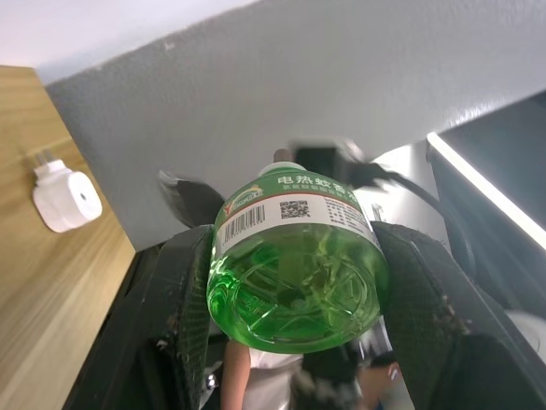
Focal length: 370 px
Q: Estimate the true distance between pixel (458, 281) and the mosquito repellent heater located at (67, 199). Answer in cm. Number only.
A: 38.1
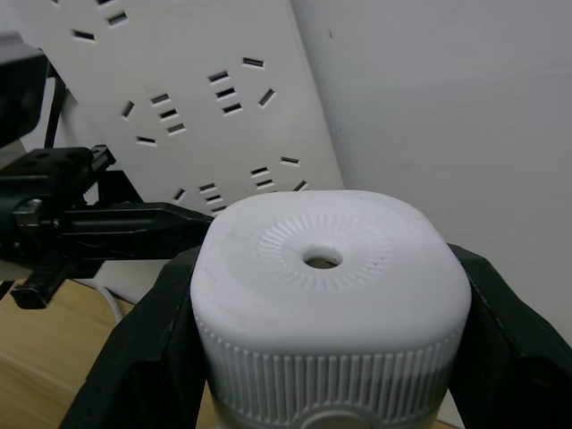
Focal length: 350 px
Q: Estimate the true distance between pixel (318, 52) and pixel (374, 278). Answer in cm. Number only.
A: 13.2
